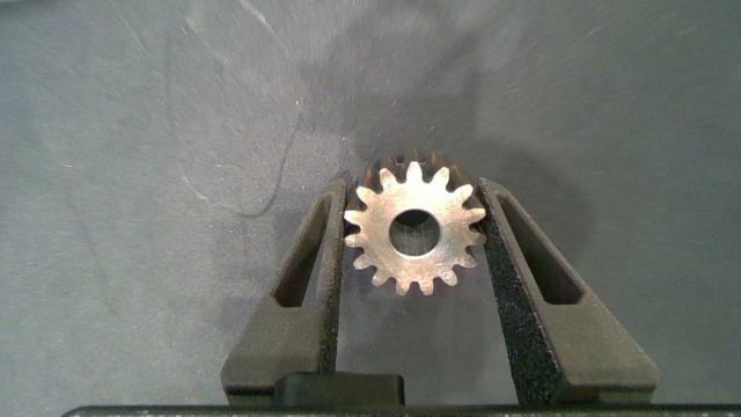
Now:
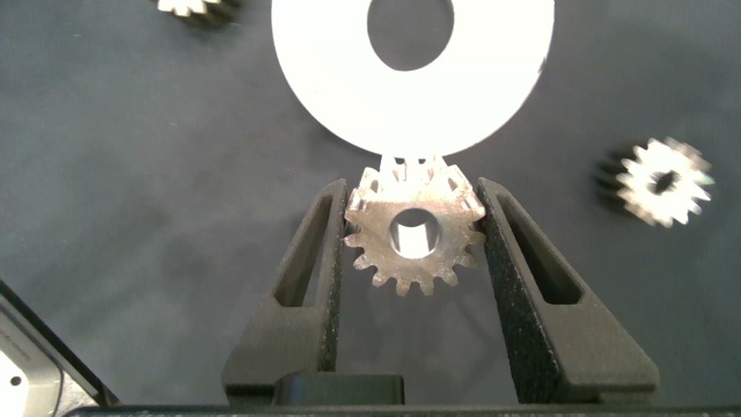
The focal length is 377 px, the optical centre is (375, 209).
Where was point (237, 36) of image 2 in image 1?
out of view
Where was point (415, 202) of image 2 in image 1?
moved
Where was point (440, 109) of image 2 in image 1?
out of view
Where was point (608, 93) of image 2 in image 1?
out of view
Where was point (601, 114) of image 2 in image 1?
out of view
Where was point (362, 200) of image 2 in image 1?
moved
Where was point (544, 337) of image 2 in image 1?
on the gripper
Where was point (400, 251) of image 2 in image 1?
moved
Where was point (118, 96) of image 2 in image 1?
out of view
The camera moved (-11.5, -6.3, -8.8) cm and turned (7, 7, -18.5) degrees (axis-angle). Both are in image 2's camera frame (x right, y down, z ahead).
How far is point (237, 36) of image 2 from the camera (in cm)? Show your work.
Match in image 1: out of view, so can't triangulate
Estimated depth ≈ 19.9 cm
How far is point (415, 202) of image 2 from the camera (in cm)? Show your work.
Match in image 1: it moved, so can't triangulate
Estimated depth ≈ 10.7 cm
